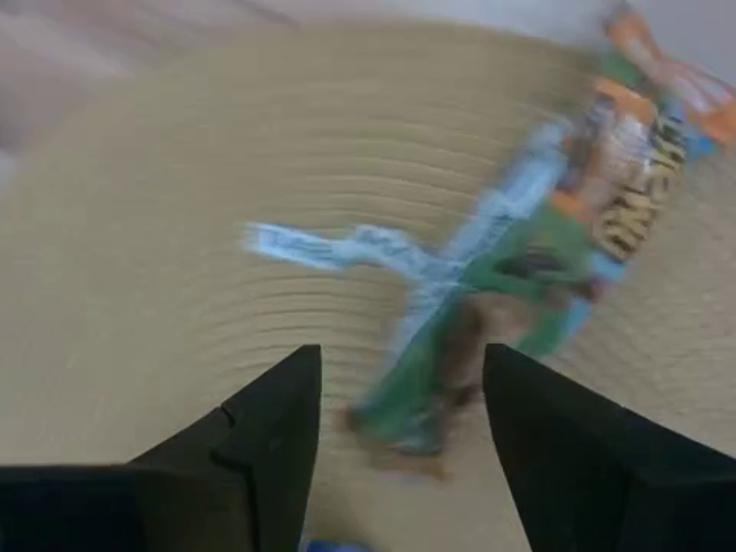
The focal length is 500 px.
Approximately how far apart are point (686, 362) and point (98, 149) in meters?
0.184

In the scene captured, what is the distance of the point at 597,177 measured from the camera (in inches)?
4.45

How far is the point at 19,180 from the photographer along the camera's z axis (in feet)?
0.548

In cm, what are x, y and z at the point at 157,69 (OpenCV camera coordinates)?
(-6.4, -6.2, 14.9)

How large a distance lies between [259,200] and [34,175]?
0.270 feet

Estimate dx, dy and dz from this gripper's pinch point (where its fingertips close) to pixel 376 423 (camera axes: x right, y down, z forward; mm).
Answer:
(-6, 21, 25)

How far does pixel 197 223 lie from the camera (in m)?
0.155

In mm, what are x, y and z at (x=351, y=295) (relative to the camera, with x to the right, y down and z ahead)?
(-5, 6, 149)

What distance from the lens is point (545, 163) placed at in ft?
0.400

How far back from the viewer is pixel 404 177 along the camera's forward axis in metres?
0.140

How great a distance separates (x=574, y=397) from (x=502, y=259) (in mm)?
50

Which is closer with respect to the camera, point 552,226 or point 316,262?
point 552,226

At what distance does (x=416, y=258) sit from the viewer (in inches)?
5.61

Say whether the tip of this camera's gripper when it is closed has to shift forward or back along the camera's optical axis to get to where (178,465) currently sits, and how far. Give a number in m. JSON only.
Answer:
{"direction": "back", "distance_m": 0.052}

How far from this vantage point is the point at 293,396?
7.8 centimetres

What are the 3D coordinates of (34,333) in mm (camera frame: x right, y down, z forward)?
(-121, 21, 177)

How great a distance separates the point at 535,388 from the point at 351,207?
0.259ft

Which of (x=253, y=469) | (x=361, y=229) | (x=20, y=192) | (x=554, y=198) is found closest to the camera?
(x=253, y=469)

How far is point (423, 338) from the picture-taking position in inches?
5.15

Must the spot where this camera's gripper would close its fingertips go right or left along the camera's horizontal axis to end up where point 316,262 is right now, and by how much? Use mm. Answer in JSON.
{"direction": "left", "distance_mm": 24}

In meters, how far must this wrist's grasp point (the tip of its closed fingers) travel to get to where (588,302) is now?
0.046

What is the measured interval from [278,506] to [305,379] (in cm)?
2.2

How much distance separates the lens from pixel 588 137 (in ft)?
0.373

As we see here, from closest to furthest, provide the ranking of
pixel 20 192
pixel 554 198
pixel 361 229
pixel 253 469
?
pixel 253 469, pixel 554 198, pixel 361 229, pixel 20 192

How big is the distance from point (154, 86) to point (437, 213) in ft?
0.310

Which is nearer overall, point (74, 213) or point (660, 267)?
point (660, 267)
